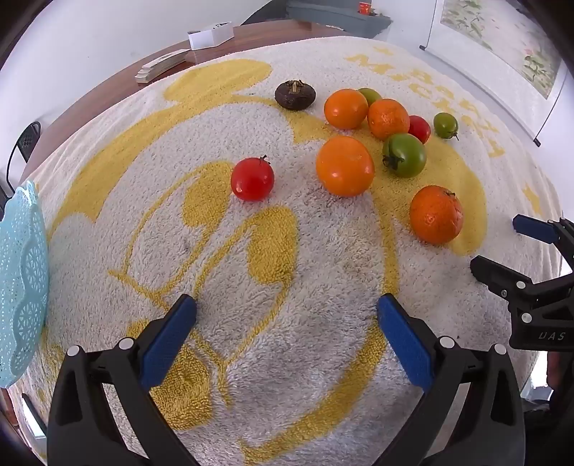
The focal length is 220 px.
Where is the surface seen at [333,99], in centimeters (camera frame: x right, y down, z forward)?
(4.0, -11.1, 15.4)

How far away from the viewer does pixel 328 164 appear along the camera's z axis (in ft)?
0.407

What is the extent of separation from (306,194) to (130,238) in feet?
0.422

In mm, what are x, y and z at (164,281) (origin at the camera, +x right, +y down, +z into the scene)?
(-73, 28, 117)

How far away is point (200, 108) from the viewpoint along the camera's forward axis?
0.197 m

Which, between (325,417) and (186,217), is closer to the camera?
(325,417)

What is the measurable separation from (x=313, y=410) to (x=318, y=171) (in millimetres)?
135

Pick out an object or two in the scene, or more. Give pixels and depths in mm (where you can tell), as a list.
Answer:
- dark brown round fruit (294, 94): 172 mm
- brown tabletop (107, 93)
- light blue perforated basket (21, 280)
- red tomato (252, 179): 124 mm
- rougher-skinned orange (435, 214): 105 mm
- white towel (323, 322): 105 mm

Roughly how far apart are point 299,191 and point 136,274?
0.397ft

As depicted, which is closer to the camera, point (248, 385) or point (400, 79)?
point (248, 385)

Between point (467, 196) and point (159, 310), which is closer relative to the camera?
point (159, 310)

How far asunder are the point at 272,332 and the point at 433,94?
373mm

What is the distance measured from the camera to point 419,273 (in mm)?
115

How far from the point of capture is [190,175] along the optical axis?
153 mm

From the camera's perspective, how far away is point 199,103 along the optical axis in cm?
20.2

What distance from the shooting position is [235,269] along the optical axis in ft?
0.395

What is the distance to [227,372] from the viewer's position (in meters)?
0.094

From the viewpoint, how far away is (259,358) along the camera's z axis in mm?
97
